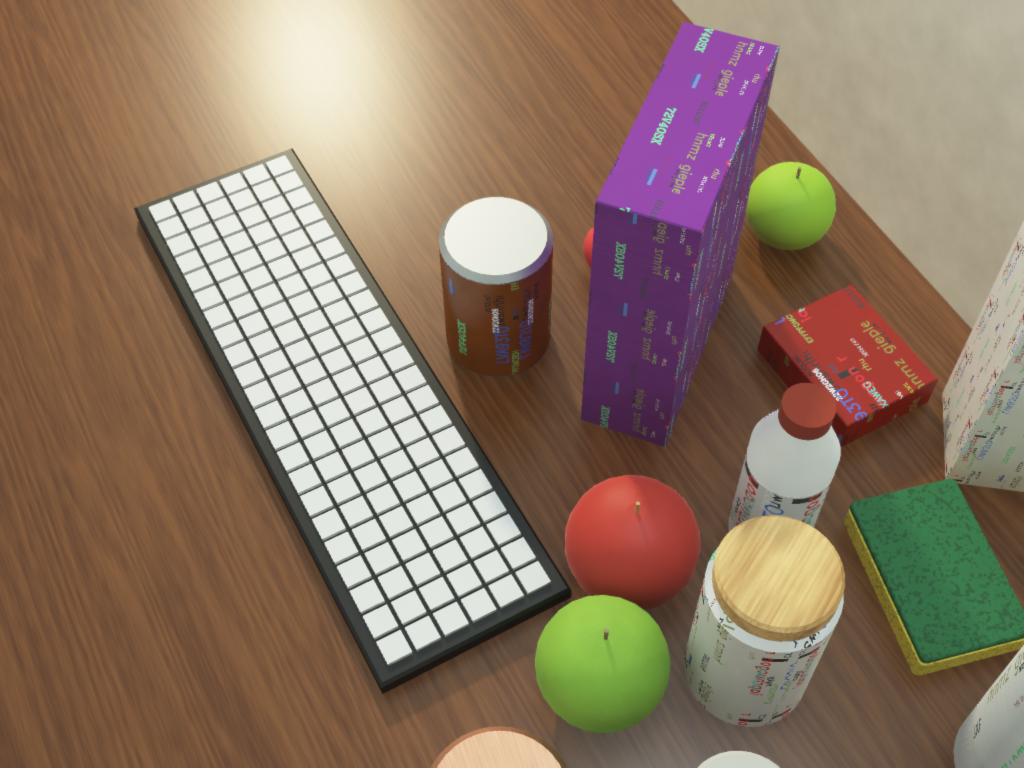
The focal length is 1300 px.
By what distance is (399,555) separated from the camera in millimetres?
813

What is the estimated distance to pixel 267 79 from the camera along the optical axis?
108.1cm

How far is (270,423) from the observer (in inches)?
34.12

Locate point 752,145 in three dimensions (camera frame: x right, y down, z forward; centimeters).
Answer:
(14.9, -14.8, 80.5)

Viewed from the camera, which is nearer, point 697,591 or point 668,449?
point 697,591

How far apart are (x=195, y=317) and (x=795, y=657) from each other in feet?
1.587

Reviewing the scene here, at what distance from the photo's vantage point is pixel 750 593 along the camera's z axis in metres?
0.666

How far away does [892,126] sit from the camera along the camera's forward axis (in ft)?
4.748

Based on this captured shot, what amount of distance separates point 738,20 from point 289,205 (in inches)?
34.39

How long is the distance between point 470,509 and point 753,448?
18.7cm

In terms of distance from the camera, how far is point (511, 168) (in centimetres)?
102.1

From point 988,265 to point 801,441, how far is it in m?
0.766

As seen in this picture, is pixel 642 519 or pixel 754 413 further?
pixel 754 413

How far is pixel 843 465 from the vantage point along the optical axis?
34.05 inches

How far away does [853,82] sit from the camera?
1.481 metres

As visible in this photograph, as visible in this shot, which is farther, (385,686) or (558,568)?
(558,568)

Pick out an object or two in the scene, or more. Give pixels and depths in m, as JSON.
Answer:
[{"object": "box", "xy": [848, 361], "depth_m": 0.878}, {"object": "jar", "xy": [763, 619], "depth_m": 0.657}]

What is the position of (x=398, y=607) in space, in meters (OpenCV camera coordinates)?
(-0.069, 0.136, 0.790)
